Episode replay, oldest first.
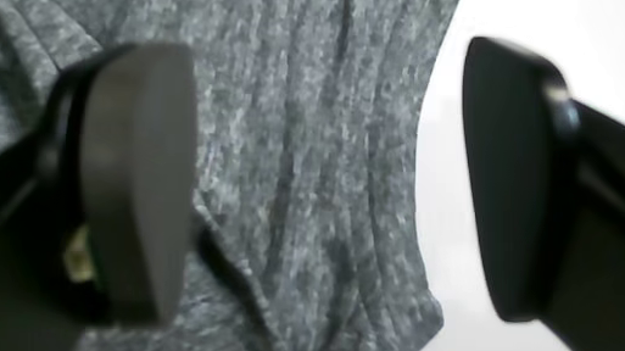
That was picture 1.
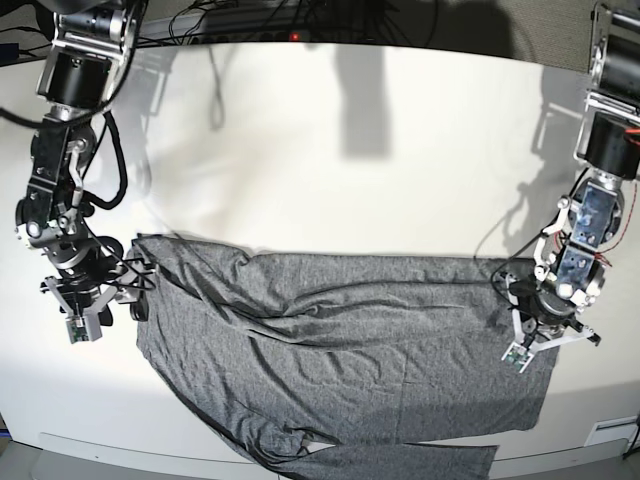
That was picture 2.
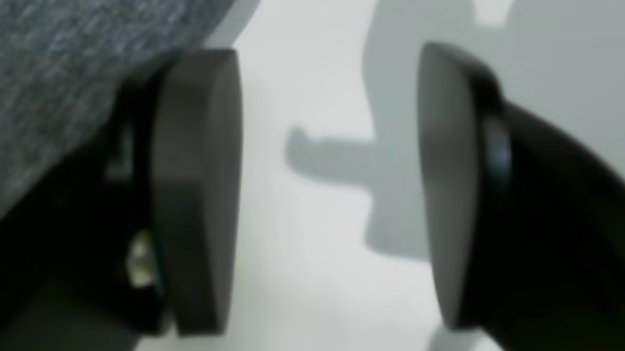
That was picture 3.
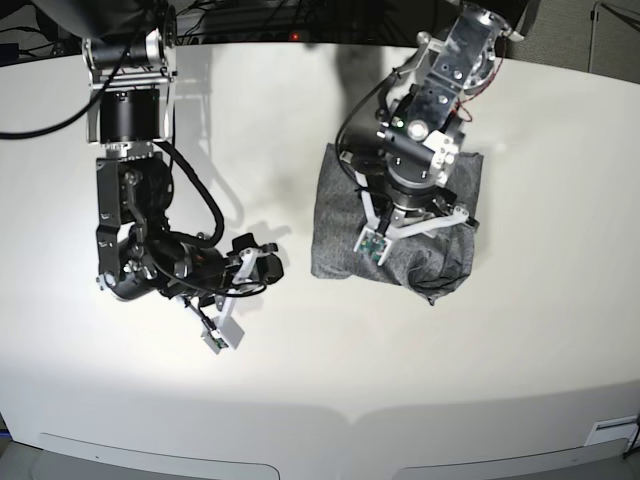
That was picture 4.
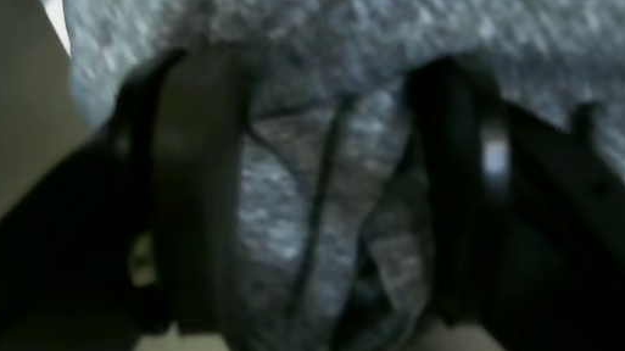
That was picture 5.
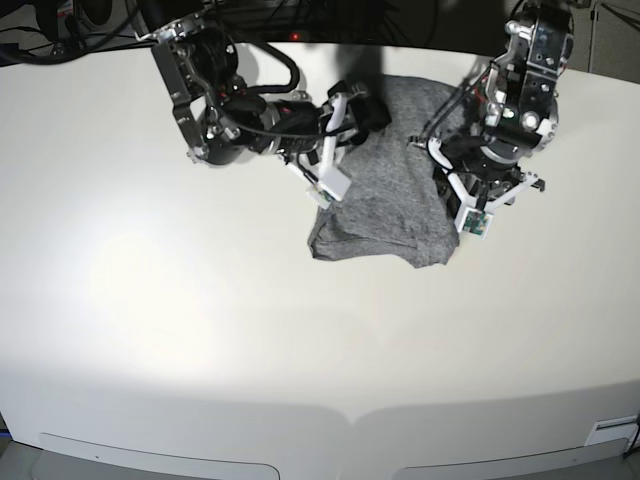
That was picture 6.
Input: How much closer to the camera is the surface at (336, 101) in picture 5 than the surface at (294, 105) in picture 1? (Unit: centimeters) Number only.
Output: 14
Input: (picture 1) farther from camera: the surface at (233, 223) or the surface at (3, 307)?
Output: surface at (233, 223)
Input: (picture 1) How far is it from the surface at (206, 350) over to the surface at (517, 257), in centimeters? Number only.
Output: 14
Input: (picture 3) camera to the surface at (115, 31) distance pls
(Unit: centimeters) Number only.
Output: 19
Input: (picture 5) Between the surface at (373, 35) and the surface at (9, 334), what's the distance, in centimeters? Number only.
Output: 6
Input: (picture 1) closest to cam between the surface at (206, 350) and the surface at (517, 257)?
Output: surface at (517, 257)
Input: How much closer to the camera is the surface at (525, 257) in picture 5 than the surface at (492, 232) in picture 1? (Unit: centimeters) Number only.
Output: 2
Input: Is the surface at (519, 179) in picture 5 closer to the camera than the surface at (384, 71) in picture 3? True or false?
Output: True
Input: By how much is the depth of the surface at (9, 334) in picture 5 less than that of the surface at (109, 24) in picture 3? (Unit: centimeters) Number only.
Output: 12
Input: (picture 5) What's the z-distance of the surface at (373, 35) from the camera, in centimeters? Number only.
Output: 10
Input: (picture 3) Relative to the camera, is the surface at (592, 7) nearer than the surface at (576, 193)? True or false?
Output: False
